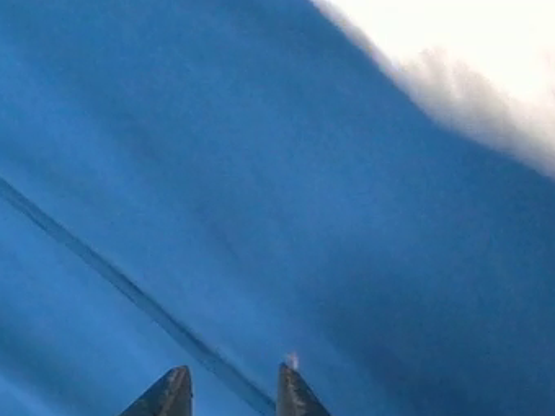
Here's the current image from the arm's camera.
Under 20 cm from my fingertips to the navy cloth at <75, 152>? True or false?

True

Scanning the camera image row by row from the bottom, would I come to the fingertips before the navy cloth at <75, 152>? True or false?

True

